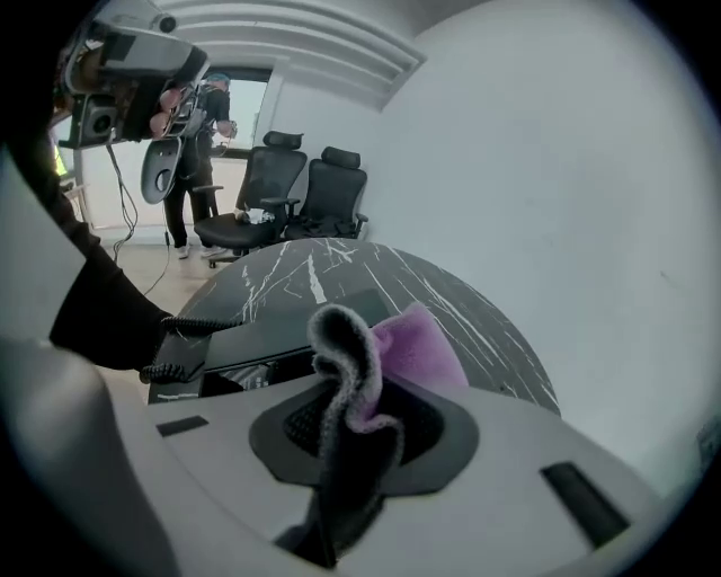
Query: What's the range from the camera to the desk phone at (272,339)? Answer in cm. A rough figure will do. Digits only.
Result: 14
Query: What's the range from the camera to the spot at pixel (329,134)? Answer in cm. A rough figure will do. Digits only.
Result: 122
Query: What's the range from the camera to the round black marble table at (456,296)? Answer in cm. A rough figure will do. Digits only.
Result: 46
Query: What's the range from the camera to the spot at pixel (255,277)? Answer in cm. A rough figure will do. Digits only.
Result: 28
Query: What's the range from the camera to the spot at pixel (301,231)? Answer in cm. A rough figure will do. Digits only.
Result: 116
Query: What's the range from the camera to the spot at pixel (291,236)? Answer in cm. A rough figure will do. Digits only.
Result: 109
